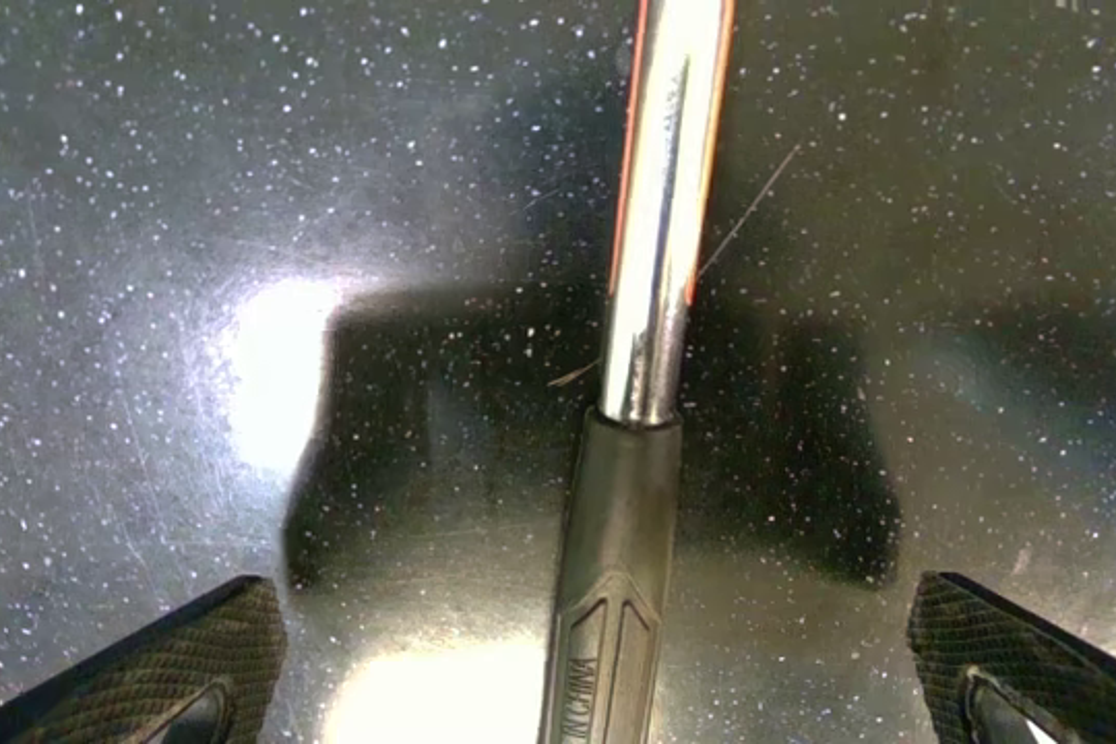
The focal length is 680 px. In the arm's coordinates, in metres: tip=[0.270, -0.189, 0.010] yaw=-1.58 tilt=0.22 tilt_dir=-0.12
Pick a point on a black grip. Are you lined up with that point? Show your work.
Black grip: pixel (606, 579)
Going straight down, the gripper lands at: (600, 586)
Gap right in the image ≈ 0.001 m
Gap up in the image ≈ 0.004 m
Image right, in the arm's axes = (cos(yaw), sin(yaw)) = (cos(-1.58), sin(-1.58)) = (-0.009, -1.000)
Image up, in the arm's axes = (-sin(yaw), cos(yaw)) = (1.000, -0.009)
Move = gap right × image right + gap up × image up = 0.001 × (-0.009, -1.000) + 0.004 × (1.000, -0.009) = (0.004, -0.001) m
Goal = tip + move = (0.270, -0.189) + (0.004, -0.001) = (0.274, -0.190) m
Length of the move = √(0.004² + (-0.001)²) = 0.004 m
Lined up (within 0.02 m)? 0.004 < 0.02, so yes
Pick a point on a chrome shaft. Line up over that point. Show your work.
Chrome shaft: pixel (664, 187)
Going straight down, the gripper lands at: (600, 586)
Gap right in the image ≈ 0.007 m
Gap up in the image ≈ 0.057 m
Image right, in the arm's axes = (cos(yaw), sin(yaw)) = (cos(-1.58), sin(-1.58)) = (-0.009, -1.000)
Image up, in the arm's axes = (-sin(yaw), cos(yaw)) = (1.000, -0.009)
Move = gap right × image right + gap up × image up = 0.007 × (-0.009, -1.000) + 0.057 × (1.000, -0.009) = (0.057, -0.008) m
Goal = tip + move = (0.270, -0.189) + (0.057, -0.008) = (0.327, -0.197) m
Length of the move = √(0.057² + (-0.008)²) = 0.058 m
Lined up before moving (within 0.02 m)? 0.058 ≥ 0.02, so no
